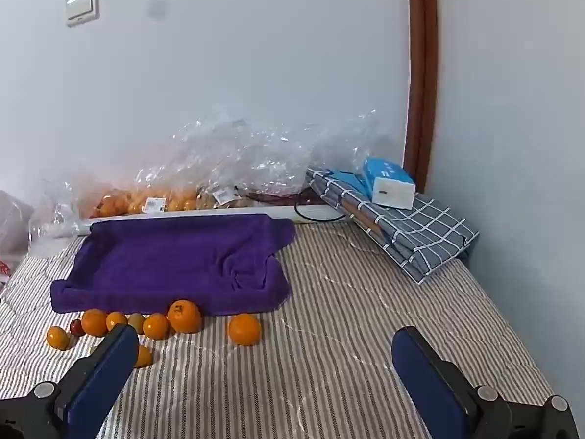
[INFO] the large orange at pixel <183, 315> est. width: 0.044 metres
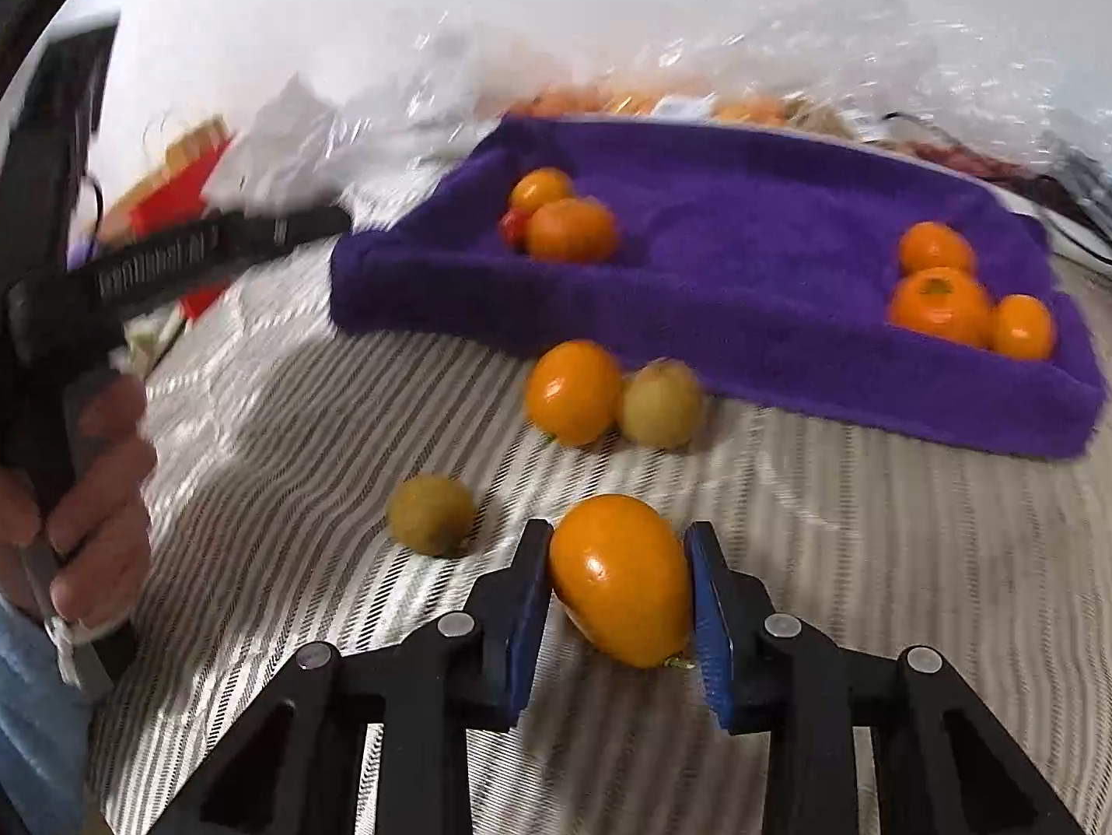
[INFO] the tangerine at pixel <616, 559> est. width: 0.029 metres
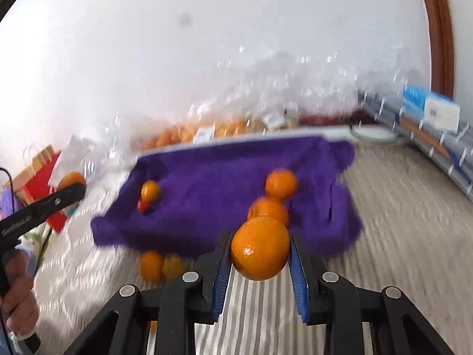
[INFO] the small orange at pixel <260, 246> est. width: 0.029 metres
